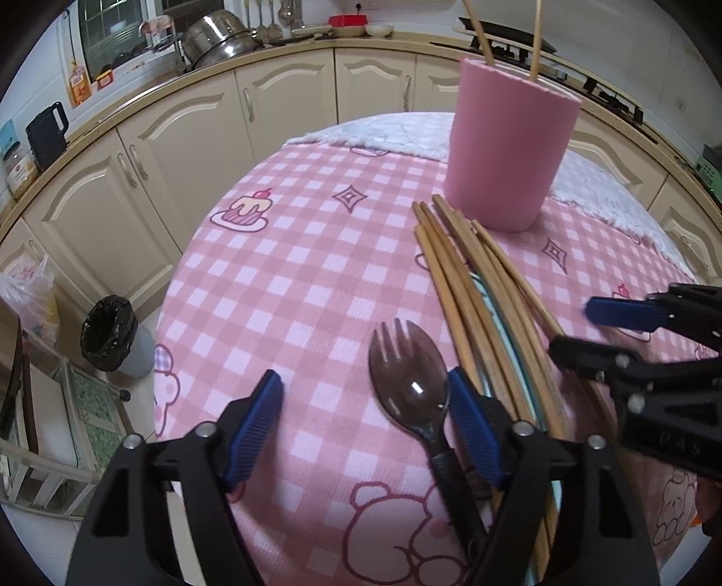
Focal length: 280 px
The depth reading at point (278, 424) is 11.0 cm.
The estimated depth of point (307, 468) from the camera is 10.0 cm.
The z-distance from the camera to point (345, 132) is 26.5 cm.
